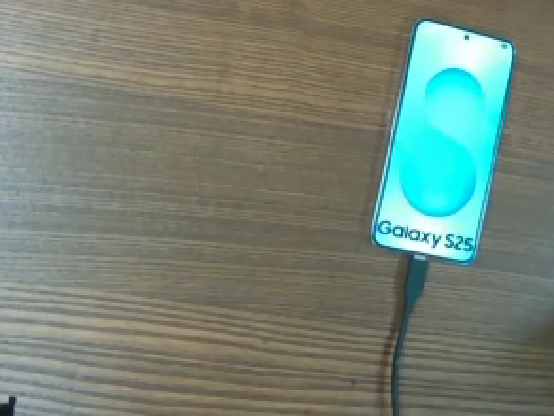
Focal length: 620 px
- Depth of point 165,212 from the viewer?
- Looking through the camera, point 165,212 is about 37.1 centimeters away.
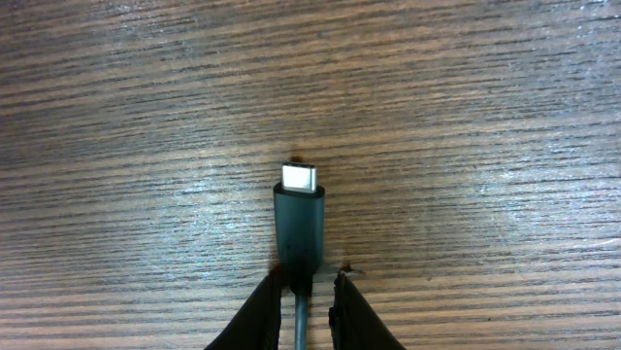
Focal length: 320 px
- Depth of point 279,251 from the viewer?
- Looking through the camera, point 279,251 is about 8.8 centimeters away.
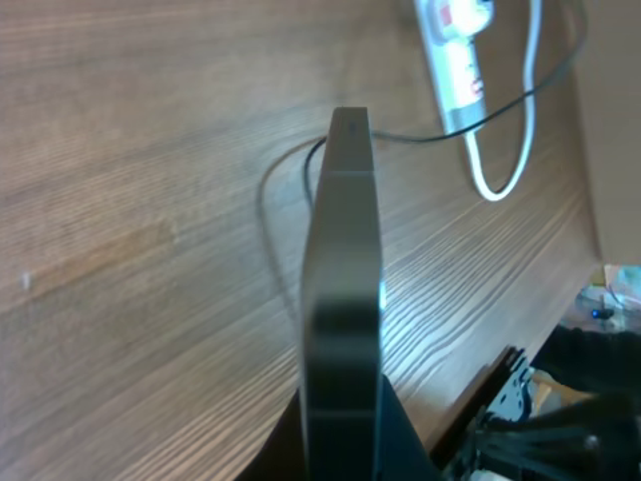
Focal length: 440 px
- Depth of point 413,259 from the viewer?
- Looking through the camera, point 413,259 is about 46.5 centimeters away.
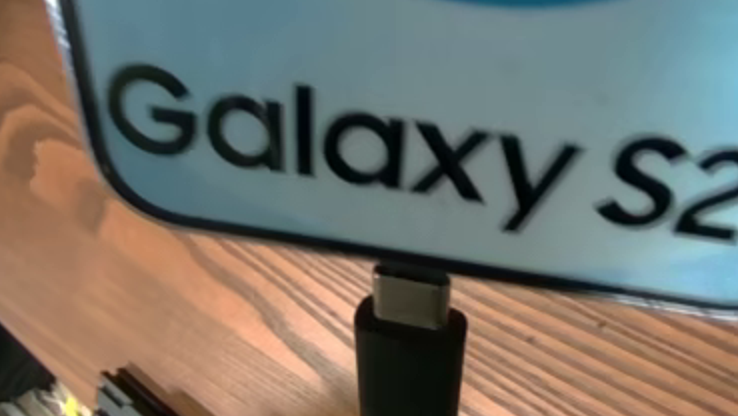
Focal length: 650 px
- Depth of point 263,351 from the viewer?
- Looking through the camera, point 263,351 is about 40.8 centimeters away.
